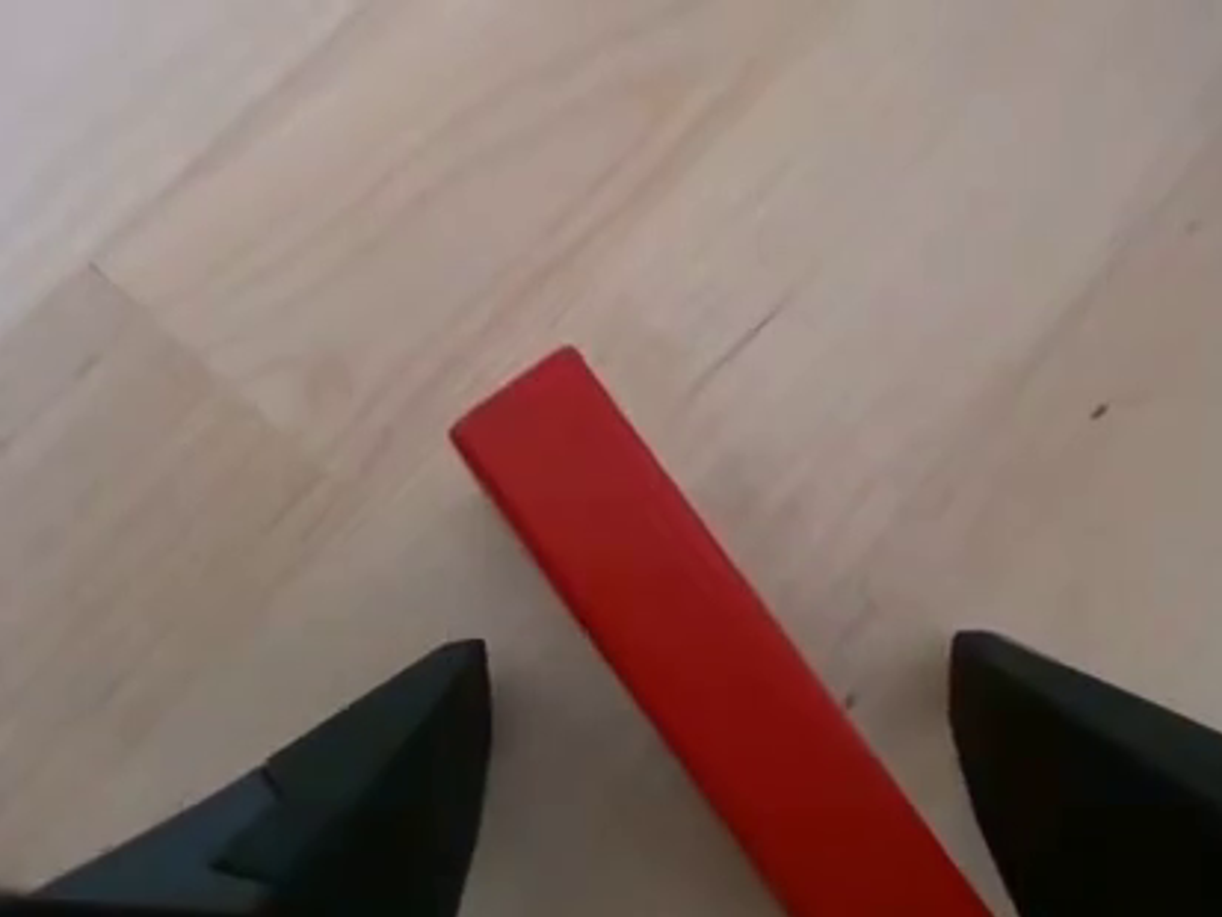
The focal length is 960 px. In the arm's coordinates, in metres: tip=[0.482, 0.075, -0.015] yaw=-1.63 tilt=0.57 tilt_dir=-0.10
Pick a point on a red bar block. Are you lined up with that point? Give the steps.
Red bar block: pixel (886, 906)
Going straight down, the gripper lands at: (721, 686)
Offset right in the image ~ 0.012 m
Offset up in the image ~ -0.020 m
Image right, in the arm's axes = (cos(yaw), sin(yaw)) = (cos(-1.63), sin(-1.63)) = (-0.059, -0.998)
Image up, in the arm's axes = (-sin(yaw), cos(yaw)) = (0.998, -0.059)
Move = offset right * image right + offset up * image up = 0.012 * (-0.059, -0.998) + (-0.020) * (0.998, -0.059) = (-0.021, -0.011) m
New position = tip + move = (0.482, 0.075) + (-0.021, -0.011) = (0.461, 0.064) m
Length of the move = sqrt((-0.021)**2 + (-0.011)**2) = 0.024 m
Lined up (within 0.02 m)? 0.024 >= 0.02, so no
